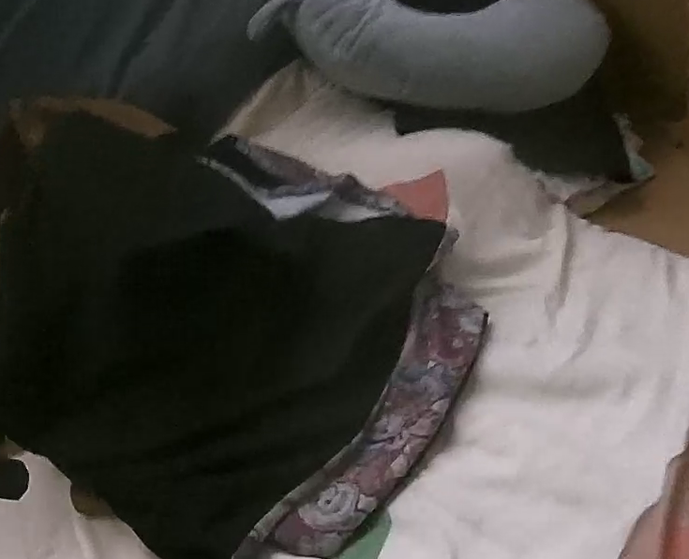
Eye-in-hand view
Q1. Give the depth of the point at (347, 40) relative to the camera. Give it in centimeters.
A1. 54.2 centimeters

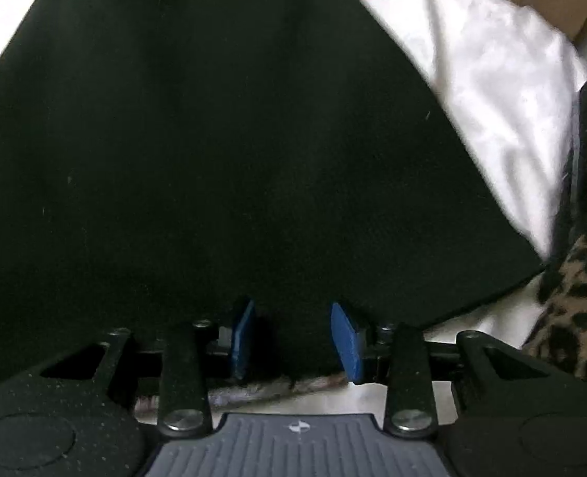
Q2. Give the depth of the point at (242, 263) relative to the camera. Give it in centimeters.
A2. 17.6 centimeters

